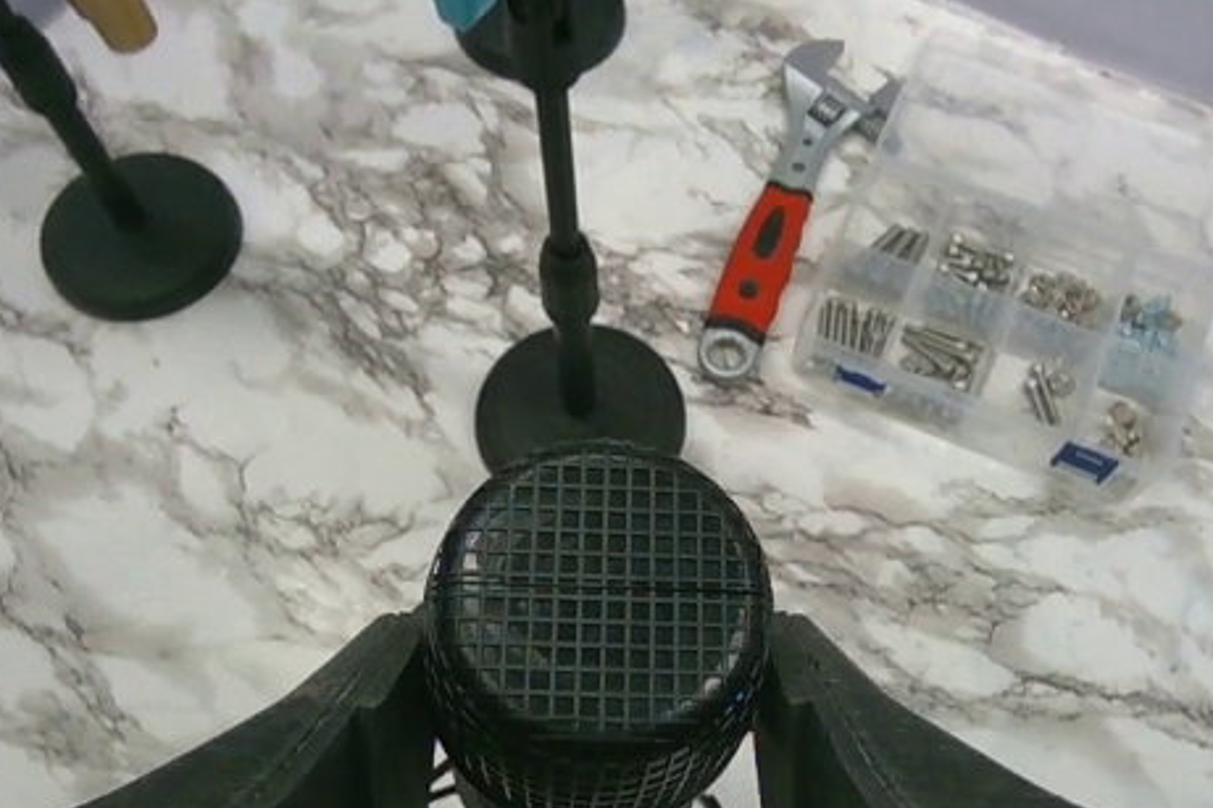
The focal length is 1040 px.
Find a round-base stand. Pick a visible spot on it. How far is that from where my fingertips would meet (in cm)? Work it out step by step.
Where the fingertips would meet: at (598, 642), depth ≈ 14.9 cm
Round-base stand: at (164, 264), depth ≈ 56.6 cm
Ahead = object depth - fingertip depth = 56.6 - 14.9 = 41.7 cm
Right of the fingertips ≈ -25.6 cm
Down from the fingertips ≈ -15.2 cm
Total distance = sqrt(ahead^2 + right^2 + down^2) = sqrt(41.7^2 + (-25.6)^2 + (-15.2)^2) = 51.2 cm
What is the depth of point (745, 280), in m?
0.570
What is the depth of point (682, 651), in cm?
11.8
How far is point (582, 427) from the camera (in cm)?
53.4
